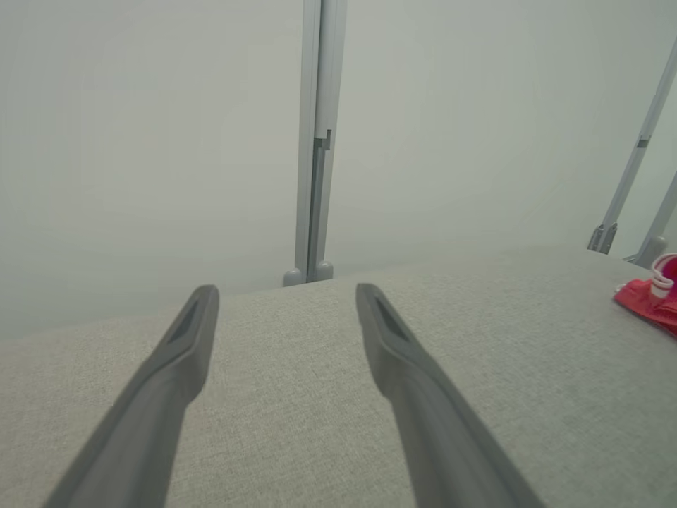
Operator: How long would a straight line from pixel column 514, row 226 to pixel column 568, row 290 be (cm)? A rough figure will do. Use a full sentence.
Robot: The direct distance between pixel column 514, row 226 and pixel column 568, row 290 works out to 58 cm.
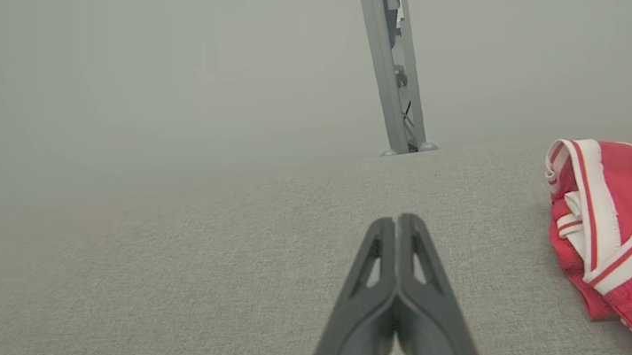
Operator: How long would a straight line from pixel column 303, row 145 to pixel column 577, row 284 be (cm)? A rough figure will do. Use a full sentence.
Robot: The direct distance between pixel column 303, row 145 and pixel column 577, row 284 works out to 63 cm.
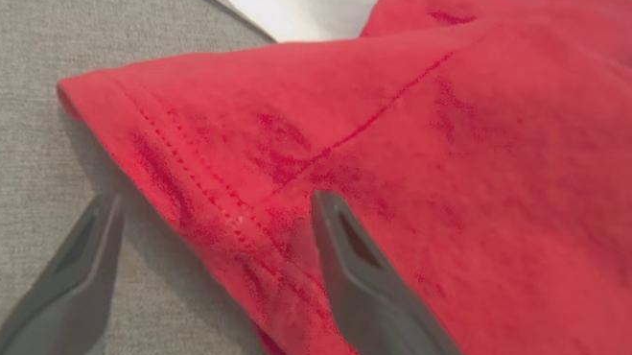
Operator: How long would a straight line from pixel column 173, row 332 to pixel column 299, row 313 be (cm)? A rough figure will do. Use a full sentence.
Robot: The direct distance between pixel column 173, row 332 and pixel column 299, row 313 works out to 3 cm.
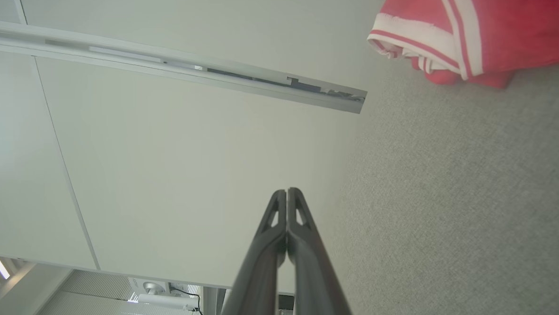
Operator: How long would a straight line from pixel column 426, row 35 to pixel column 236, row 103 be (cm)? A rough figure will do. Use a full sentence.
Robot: The direct distance between pixel column 426, row 35 and pixel column 236, row 103 works out to 62 cm.
